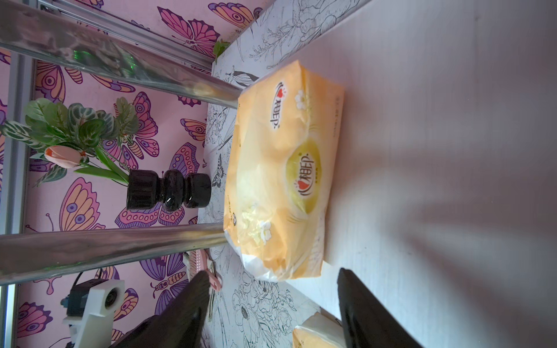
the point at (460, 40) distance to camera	9.2 cm
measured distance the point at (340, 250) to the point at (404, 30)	13.2 cm
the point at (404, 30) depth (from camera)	11.2 cm
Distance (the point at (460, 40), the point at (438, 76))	1.6 cm
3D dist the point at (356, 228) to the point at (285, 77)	10.0 cm
